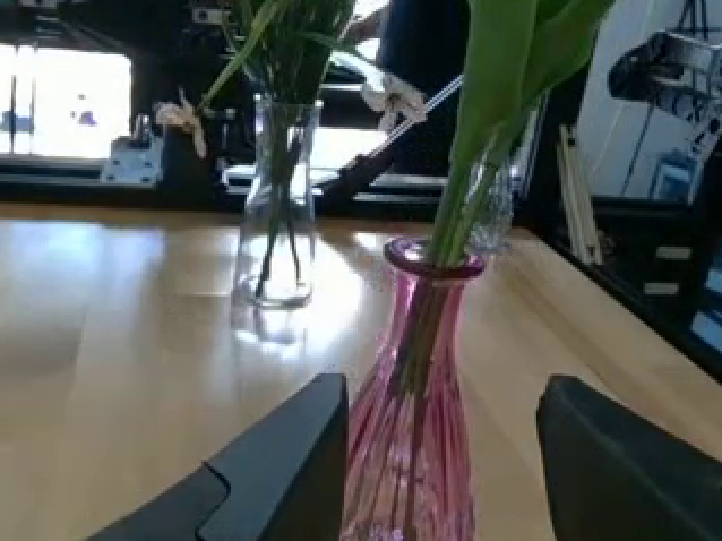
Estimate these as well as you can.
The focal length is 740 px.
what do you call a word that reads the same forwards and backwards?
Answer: a palindrome
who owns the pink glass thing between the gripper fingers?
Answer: i can't tell who owns it from the photo.
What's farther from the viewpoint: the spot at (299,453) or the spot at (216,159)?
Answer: The spot at (216,159)
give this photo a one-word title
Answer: vases
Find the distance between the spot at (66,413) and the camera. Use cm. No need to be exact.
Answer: 39 centimeters
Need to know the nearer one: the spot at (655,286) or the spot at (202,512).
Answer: The spot at (202,512)
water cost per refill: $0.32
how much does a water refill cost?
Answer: $0.32 per refill
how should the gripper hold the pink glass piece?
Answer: gently, keeping it upright
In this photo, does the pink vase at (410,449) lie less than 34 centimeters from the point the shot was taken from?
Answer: Yes
